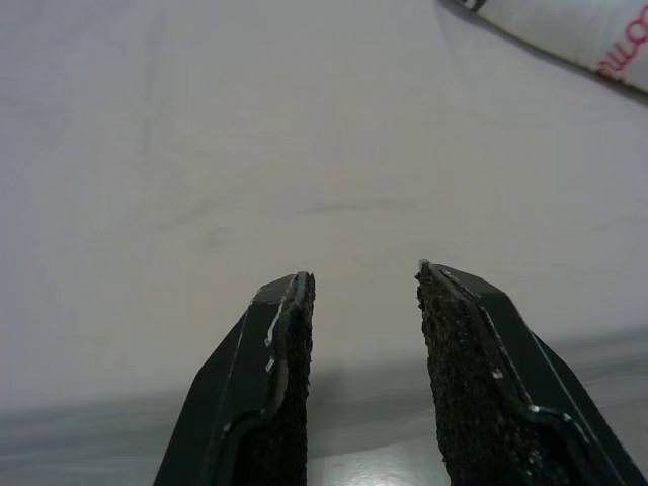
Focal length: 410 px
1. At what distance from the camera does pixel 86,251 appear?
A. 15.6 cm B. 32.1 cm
B. 32.1 cm
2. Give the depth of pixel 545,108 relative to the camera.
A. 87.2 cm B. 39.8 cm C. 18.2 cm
B. 39.8 cm
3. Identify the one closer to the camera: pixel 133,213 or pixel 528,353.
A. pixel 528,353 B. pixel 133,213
A. pixel 528,353
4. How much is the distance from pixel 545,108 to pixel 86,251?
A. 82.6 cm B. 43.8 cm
B. 43.8 cm
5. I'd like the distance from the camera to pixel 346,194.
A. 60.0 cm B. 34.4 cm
B. 34.4 cm
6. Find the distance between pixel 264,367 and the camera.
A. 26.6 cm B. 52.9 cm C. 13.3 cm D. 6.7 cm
D. 6.7 cm
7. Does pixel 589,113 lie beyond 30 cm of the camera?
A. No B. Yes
B. Yes
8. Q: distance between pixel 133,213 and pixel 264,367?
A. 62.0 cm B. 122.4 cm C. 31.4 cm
C. 31.4 cm
